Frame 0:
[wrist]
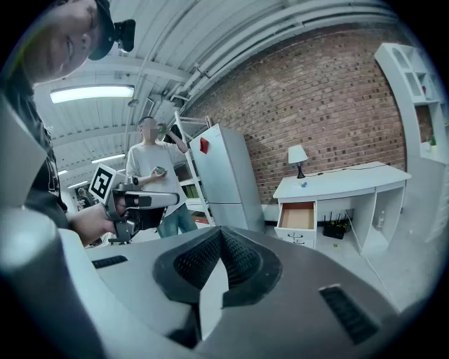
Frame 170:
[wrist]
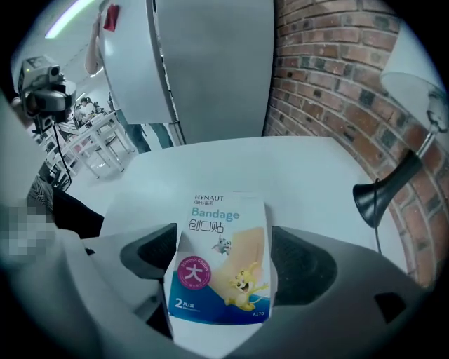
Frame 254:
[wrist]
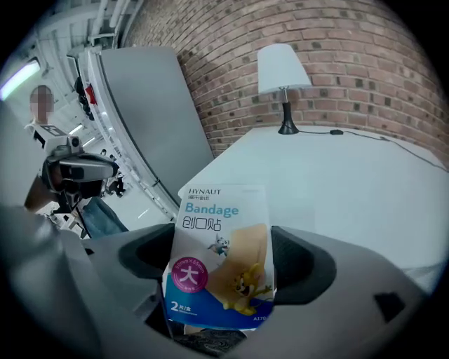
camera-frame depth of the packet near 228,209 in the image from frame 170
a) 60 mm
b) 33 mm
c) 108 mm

c)

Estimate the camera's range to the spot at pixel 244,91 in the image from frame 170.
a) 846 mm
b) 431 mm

b)

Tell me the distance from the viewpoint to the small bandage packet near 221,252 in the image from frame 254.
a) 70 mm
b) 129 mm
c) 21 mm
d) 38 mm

a)

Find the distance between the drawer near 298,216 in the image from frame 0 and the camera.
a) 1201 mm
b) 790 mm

b)

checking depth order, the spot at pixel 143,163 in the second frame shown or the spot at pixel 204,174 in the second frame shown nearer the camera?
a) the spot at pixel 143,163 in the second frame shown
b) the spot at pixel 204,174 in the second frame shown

b)

